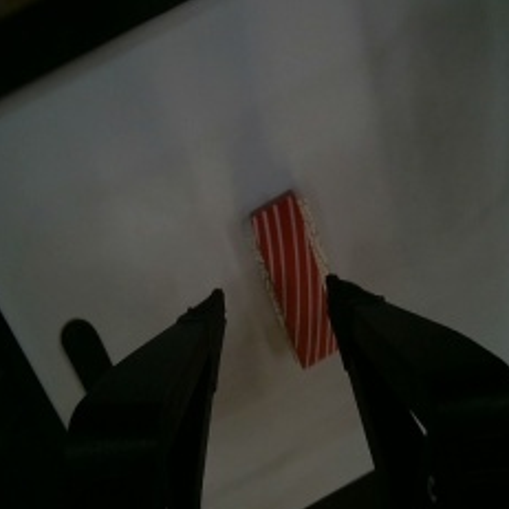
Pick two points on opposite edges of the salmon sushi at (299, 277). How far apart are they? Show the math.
Real span: about 3.2 cm
Opposite edges: (272, 287), (324, 270)
Apparent span = sqrt((324 - 272)^2 + (287 - 270)^2) = 55 px
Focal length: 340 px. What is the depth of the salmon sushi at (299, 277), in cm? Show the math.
Depth = focal length * real span / apparent span = 340 * 3.2 / 55 = 19.8 cm
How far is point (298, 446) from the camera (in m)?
0.28
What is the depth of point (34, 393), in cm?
22.9
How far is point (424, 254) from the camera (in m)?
0.24
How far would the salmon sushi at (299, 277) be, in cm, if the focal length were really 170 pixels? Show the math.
Depth = focal length * real span / apparent span = 170 * 3.2 / 55 = 9.9 cm
